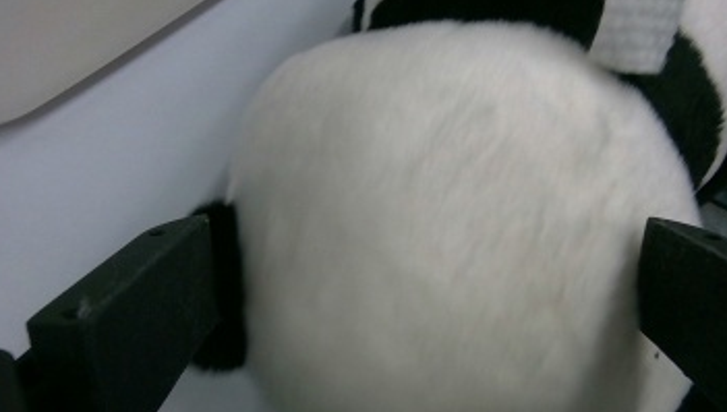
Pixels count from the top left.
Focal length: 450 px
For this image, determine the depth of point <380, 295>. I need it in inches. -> The camera is 4.0 in from point <380, 295>.
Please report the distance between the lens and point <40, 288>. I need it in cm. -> Depth: 16.3 cm.
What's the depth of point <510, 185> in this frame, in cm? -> 10.4 cm.
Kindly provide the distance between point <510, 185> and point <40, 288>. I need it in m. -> The distance is about 0.163 m.
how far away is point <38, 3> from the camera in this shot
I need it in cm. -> Depth: 16.1 cm.
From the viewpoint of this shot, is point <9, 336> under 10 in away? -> Yep.
